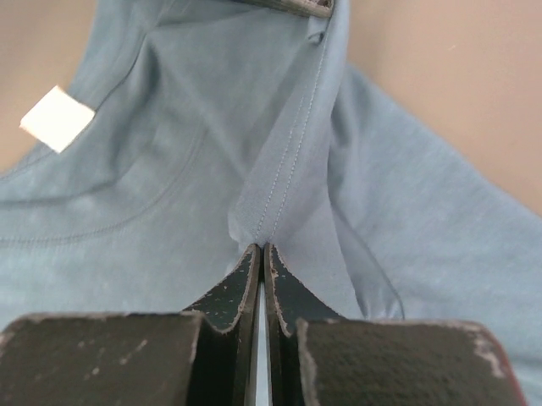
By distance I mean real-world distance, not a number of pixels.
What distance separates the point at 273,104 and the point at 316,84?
28 millimetres

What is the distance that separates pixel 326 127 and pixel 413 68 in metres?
0.074

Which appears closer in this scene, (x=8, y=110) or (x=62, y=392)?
(x=62, y=392)

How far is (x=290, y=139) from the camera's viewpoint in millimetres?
181

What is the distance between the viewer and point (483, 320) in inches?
7.77

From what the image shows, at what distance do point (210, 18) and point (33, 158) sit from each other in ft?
0.419

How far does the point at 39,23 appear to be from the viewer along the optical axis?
0.197 m

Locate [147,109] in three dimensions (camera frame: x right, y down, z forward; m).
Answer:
(-0.073, -0.057, 0.197)

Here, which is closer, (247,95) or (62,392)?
(62,392)

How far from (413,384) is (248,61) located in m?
0.196

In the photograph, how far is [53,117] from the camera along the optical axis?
0.593 feet

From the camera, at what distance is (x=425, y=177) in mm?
200

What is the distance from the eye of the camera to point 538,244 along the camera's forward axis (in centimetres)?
20.0

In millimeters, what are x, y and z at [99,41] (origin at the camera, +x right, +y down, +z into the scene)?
(-103, -99, 197)

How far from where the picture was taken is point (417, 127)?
0.200 m

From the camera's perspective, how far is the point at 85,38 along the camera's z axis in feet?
0.649
